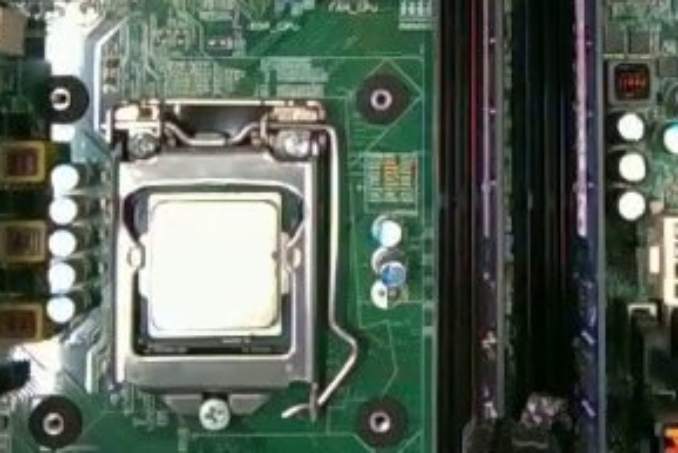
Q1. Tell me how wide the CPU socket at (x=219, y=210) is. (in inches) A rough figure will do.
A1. 2 in

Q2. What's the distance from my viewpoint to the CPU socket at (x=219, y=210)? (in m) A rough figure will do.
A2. 0.21 m

